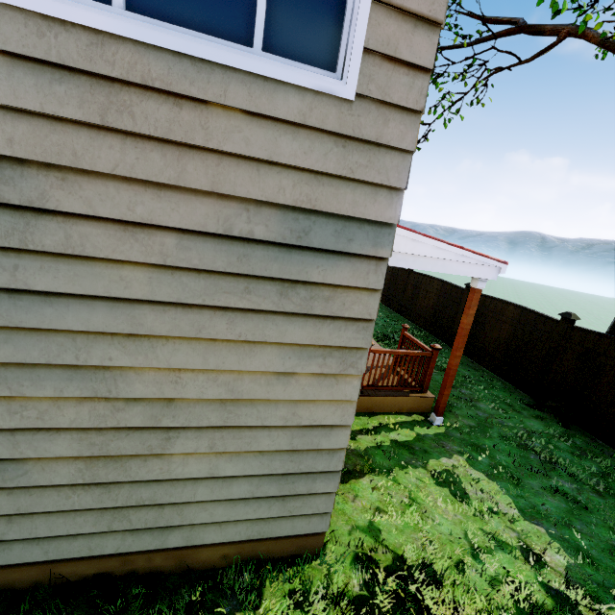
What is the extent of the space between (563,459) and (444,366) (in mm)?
3492

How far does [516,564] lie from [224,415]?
147 inches

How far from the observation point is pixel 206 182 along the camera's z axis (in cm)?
194

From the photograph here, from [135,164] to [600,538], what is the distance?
255 inches

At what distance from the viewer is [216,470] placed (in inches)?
102

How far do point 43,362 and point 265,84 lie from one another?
2281 mm

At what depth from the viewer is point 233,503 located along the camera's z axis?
2730 millimetres

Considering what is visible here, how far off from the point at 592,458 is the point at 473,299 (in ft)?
12.3

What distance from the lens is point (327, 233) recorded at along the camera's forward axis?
7.23 feet

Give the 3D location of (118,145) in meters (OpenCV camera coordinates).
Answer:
(-1.10, -0.94, 1.79)

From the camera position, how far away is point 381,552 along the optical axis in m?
3.33

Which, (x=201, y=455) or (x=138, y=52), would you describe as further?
(x=201, y=455)

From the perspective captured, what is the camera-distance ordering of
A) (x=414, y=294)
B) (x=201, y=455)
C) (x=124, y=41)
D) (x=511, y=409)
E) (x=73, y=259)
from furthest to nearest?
(x=414, y=294)
(x=511, y=409)
(x=201, y=455)
(x=73, y=259)
(x=124, y=41)

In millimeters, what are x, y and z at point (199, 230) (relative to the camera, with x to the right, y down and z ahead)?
(-705, -505, 2006)

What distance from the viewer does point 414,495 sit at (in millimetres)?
4141

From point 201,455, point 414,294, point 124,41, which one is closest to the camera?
point 124,41

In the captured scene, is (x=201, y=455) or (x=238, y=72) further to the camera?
(x=201, y=455)

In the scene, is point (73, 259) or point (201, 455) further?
point (201, 455)

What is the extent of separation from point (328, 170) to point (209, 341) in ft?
4.80

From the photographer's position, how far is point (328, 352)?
250 cm

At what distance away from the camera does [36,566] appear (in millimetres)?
2500

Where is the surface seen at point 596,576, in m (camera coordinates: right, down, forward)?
(3.24, 3.01, 3.45)

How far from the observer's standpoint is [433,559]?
334 cm
